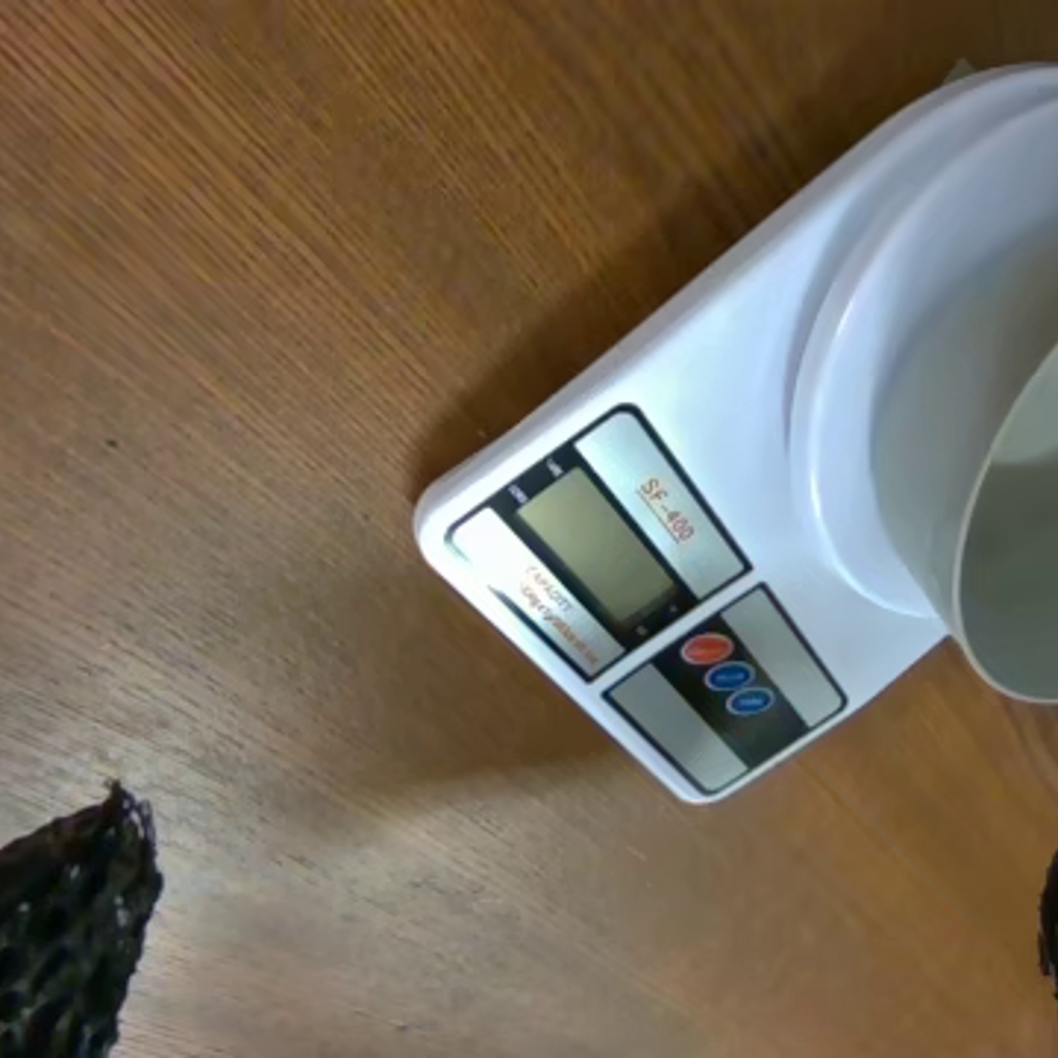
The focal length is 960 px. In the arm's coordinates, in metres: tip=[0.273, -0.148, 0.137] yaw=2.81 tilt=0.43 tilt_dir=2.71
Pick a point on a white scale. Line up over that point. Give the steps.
White scale: pixel (656, 533)
Where the gripper would land: (335, 389)
Error right in the picture ≈ 0.072 m
Error up in the picture ≈ -0.042 m
Picture right, in the arm's axes = (cos(yaw), sin(yaw)) = (cos(2.81), sin(2.81)) = (-0.946, 0.326)
Picture up, in the arm's axes = (-sin(yaw), cos(yaw)) = (-0.326, -0.946)
Move = error right * picture right + error up * picture up = 0.072 * (-0.946, 0.326) + (-0.042) * (-0.326, -0.946) = (-0.054, 0.063) m
New position = tip + move = (0.273, -0.148) + (-0.054, 0.063) = (0.219, -0.085) m
Distance to move = sqrt((-0.054)^2 + 0.063^2) = 0.083 m
Lined up already (within 0.02 m)? 0.083 >= 0.02, so no
